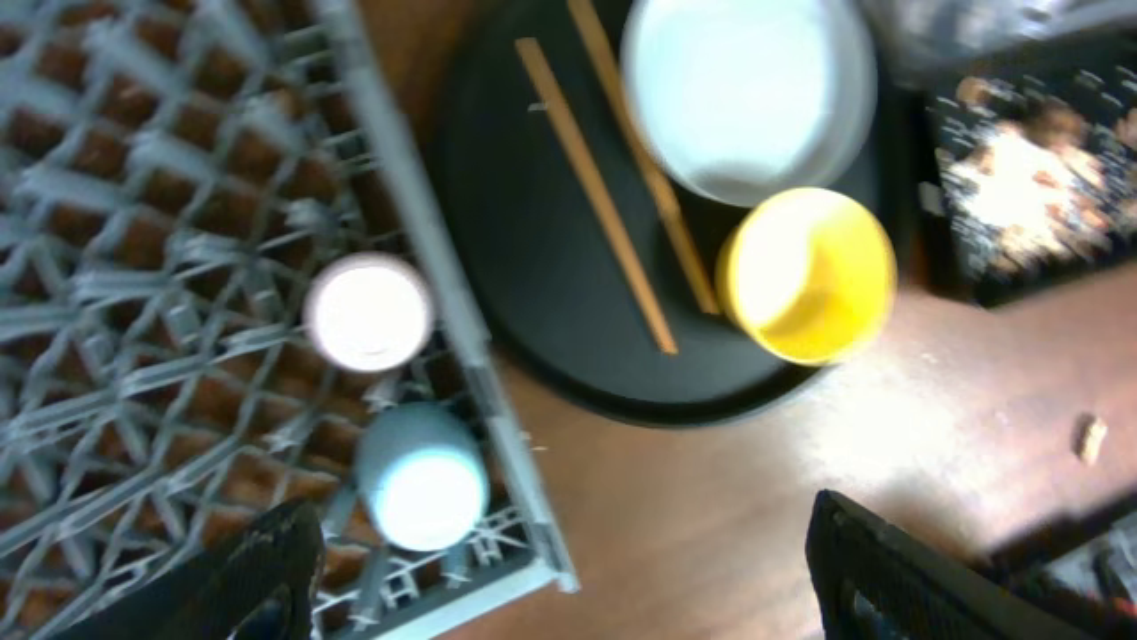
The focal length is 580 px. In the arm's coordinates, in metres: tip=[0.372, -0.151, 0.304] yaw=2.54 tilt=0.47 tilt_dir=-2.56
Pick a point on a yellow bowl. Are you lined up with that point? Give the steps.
Yellow bowl: pixel (807, 260)
Going straight down, the gripper lands at: (490, 375)
Offset right in the image ≈ 0.244 m
Offset up in the image ≈ 0.074 m
Image right, in the arm's axes = (cos(yaw), sin(yaw)) = (cos(2.54), sin(2.54)) = (-0.824, 0.566)
Image up, in the arm's axes = (-sin(yaw), cos(yaw)) = (-0.566, -0.824)
Move = offset right * image right + offset up * image up = 0.244 * (-0.824, 0.566) + 0.074 * (-0.566, -0.824) = (-0.243, 0.077) m
New position = tip + move = (0.372, -0.151) + (-0.243, 0.077) = (0.129, -0.074) m
Length of the move = sqrt((-0.243)^2 + 0.077^2) = 0.255 m
Lined up (within 0.02 m)? 0.255 >= 0.02, so no
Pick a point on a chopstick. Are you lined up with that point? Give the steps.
Chopstick: pixel (565, 130)
Going straight down, the gripper lands at: (490, 375)
Offset right in the image ≈ 0.055 m
Offset up in the image ≈ 0.158 m
Image right, in the arm's axes = (cos(yaw), sin(yaw)) = (cos(2.54), sin(2.54)) = (-0.824, 0.566)
Image up, in the arm's axes = (-sin(yaw), cos(yaw)) = (-0.566, -0.824)
Move = offset right * image right + offset up * image up = 0.055 * (-0.824, 0.566) + 0.158 * (-0.566, -0.824) = (-0.135, -0.099) m
New position = tip + move = (0.372, -0.151) + (-0.135, -0.099) = (0.237, -0.250) m
Length of the move = sqrt((-0.135)^2 + (-0.099)^2) = 0.167 m
Lined up (within 0.02 m)? 0.167 >= 0.02, so no
